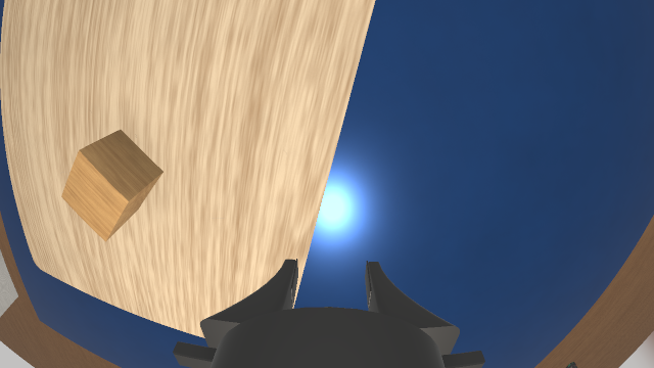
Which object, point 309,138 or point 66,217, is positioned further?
point 66,217

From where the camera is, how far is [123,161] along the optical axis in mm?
178

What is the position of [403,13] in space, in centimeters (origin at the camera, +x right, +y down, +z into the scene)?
(4.6, -10.2, 16.1)

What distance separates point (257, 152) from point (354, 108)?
6.9 centimetres

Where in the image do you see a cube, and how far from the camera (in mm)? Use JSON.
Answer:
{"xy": [109, 182], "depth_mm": 158}

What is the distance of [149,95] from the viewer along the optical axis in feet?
0.601

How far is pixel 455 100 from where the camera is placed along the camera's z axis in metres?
0.182

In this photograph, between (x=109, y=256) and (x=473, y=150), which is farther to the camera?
(x=109, y=256)

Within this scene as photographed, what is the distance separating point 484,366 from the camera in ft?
1.013

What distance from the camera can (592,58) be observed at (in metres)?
0.161

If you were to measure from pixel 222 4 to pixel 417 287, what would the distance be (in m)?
0.260

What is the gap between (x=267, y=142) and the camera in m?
0.197

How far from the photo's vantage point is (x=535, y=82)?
0.173 metres

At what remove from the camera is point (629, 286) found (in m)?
1.440

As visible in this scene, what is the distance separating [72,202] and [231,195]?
12.1cm

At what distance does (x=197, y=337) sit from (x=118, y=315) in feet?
0.354

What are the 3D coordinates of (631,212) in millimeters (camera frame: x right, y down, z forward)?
(326, 30, 215)
